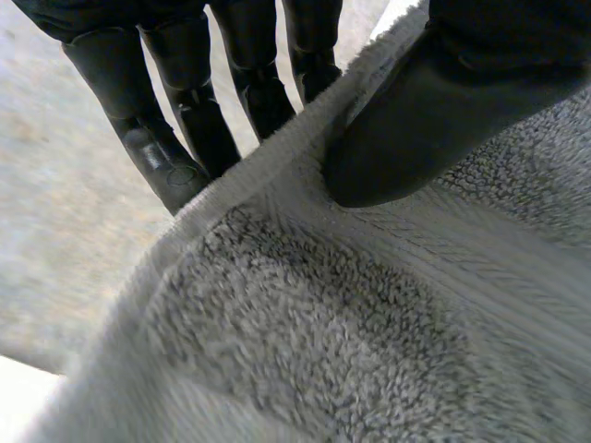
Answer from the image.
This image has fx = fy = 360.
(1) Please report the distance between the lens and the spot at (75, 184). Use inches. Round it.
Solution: The depth is 23 inches.
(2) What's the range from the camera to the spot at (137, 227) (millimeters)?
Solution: Estimated at 619 millimeters.
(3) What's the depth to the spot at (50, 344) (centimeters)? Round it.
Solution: Its depth is about 58 centimeters.
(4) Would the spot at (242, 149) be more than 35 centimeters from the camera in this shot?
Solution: Yes.
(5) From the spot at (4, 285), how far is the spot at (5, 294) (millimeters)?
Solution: Around 15 millimeters.
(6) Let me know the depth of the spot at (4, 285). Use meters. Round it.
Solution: The spot at (4, 285) sits about 0.56 meters away.
